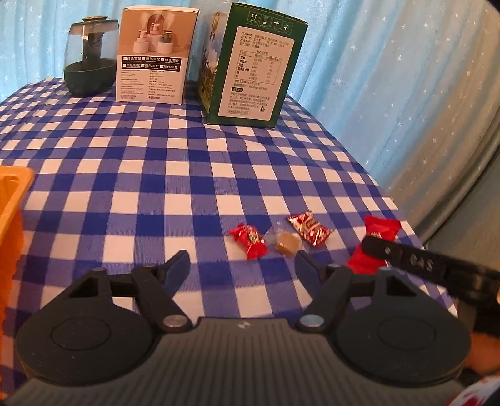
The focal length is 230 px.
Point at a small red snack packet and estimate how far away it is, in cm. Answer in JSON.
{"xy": [247, 237], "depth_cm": 21.4}
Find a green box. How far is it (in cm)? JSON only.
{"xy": [252, 45], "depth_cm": 28.9}
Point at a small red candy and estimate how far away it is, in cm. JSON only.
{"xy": [309, 229], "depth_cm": 24.2}
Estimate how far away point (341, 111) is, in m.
0.695
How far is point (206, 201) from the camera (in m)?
0.247
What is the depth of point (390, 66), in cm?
54.7
